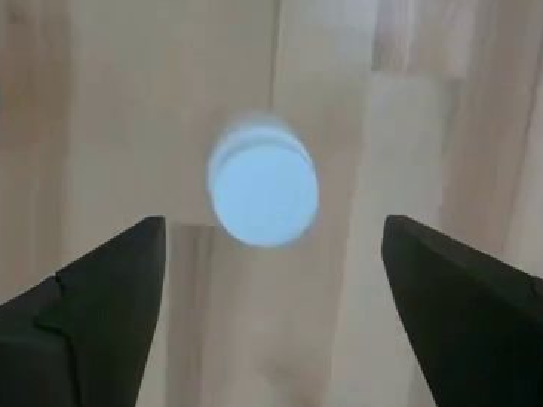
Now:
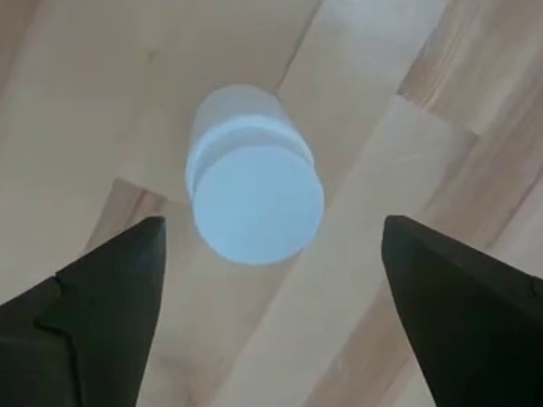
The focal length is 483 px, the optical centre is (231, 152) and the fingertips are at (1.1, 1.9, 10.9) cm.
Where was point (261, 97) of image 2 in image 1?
[259, 115]
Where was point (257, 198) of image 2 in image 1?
[261, 189]
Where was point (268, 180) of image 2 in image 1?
[265, 172]
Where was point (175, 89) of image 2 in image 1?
[191, 134]
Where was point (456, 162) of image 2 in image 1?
[451, 110]
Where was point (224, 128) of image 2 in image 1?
[225, 145]
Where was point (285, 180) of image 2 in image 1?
[278, 168]
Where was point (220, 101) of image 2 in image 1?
[224, 129]
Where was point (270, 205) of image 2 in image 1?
[274, 191]
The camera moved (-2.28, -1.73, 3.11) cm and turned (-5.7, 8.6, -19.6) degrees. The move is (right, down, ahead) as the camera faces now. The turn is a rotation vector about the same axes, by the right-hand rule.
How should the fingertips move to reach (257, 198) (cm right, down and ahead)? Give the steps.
Same point in image 1: (261, 189)
Lens distortion: small
With the camera's turn undone = (261, 189) rotated by (5.7, -8.6, 19.6) degrees = (184, 137)
Disparity in x = 184 − 257 = -73 px
Pixels from centre = 184 − 231 = -47 px
Depth = (focal length × move right − pixels from centre × move ahead) / disparity = (483 × (-2.28) − (-47) × 3.11) / (-73) = (-1101.24 − (-146.17)) / (-73) = -955.07 / (-73) = 13.1 cm
Right of the camera = (x − centre x) × depth / focal length = (257 − 231) × 13.1 / 483 = 0.7 cm
Down from the camera = (y − centre y) × depth / focal length = (198 − 152) × 13.1 / 483 = 1.2 cm
Offset = (right, down, depth) − fingertips = (0.7, 1.2, 13.1) − (1.1, 1.9, 10.9) = (-0.4, -0.7, 2.2) cm
Is that point where the fingertips would close? no
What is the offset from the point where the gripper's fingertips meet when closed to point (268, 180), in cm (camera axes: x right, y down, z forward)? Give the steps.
Same point in image 1: (265, 172)
Lens distortion: small
With the camera's turn undone = (265, 172) rotated by (5.7, -8.6, 19.6) degrees = (193, 123)
Disparity in x = 193 − 268 = -75 px
Pixels from centre = 193 − 231 = -38 px
Depth = (focal length × move right − pixels from centre × move ahead) / disparity = (483 × (-2.28) − (-38) × 3.11) / (-75) = (-1101.24 − (-118.18)) / (-75) = -983.06 / (-75) = 13.1 cm
Right of the camera = (x − centre x) × depth / focal length = (268 − 231) × 13.1 / 483 = 1.0 cm
Down from the camera = (y − centre y) × depth / focal length = (180 − 152) × 13.1 / 483 = 0.8 cm
Offset = (right, down, depth) − fingertips = (1.0, 0.8, 13.1) − (1.1, 1.9, 10.9) = (-0.1, -1.1, 2.2) cm
Is that point where the fingertips would close? no
